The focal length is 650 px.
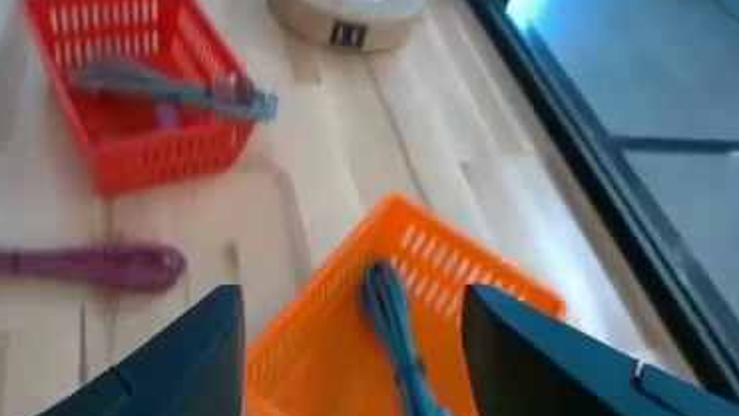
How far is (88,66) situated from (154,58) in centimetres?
5.9

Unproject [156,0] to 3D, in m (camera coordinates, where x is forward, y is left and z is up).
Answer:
(0.444, 0.150, 0.146)

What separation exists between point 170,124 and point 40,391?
19.2 centimetres

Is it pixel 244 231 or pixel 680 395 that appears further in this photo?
pixel 244 231

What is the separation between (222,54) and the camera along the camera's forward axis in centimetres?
41.1

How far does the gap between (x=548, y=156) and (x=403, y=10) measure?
17.1 cm

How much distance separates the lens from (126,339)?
32.3 cm

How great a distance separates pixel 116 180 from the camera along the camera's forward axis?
0.363 metres

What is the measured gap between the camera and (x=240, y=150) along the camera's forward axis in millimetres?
402

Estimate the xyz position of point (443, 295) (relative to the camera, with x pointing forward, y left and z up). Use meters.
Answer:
(0.376, -0.041, -0.050)

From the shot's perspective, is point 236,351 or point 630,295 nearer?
point 236,351

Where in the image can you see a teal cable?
(409, 361)

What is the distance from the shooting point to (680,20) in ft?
9.352

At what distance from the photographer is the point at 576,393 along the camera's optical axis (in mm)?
78

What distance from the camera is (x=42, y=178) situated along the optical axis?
37.3 cm

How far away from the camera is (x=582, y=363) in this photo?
81 millimetres

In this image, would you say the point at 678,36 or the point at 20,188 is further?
the point at 678,36

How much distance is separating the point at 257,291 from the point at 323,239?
0.194 feet
